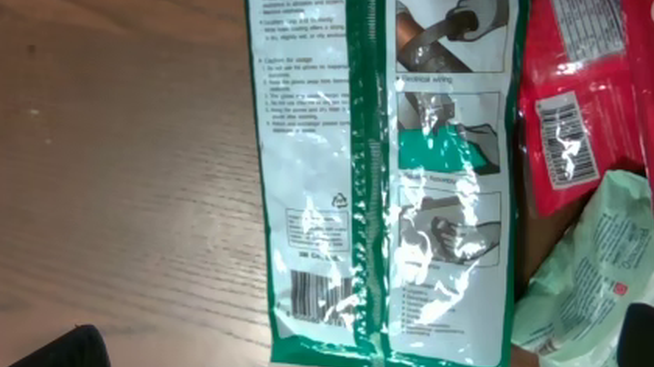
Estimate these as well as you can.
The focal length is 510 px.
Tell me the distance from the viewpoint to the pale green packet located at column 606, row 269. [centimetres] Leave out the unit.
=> 23.1
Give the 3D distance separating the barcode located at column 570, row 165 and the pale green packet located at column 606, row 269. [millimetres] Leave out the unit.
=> 51
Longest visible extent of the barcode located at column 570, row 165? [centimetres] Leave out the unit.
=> 4.3
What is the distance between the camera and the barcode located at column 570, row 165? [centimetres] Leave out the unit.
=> 23.4
